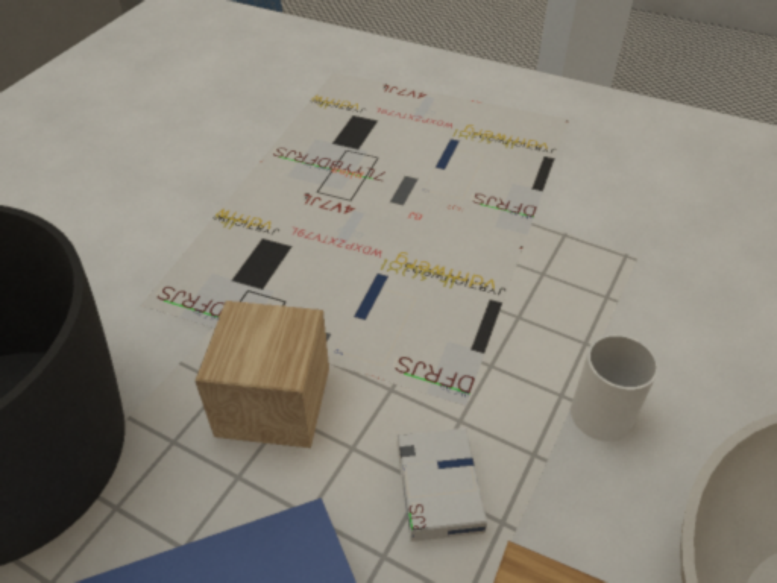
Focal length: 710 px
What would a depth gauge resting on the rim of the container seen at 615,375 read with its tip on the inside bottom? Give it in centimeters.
4 cm
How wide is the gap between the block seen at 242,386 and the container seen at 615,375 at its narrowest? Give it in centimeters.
14 cm
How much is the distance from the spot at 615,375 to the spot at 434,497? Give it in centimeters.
12 cm
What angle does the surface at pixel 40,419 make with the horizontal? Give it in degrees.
86°
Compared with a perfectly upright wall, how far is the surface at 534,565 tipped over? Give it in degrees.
90°
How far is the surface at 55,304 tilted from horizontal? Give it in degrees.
84°
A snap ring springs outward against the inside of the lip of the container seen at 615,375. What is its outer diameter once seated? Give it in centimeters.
3 cm
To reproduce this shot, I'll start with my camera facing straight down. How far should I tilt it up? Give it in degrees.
43°
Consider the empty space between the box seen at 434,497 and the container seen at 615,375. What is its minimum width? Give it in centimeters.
6 cm
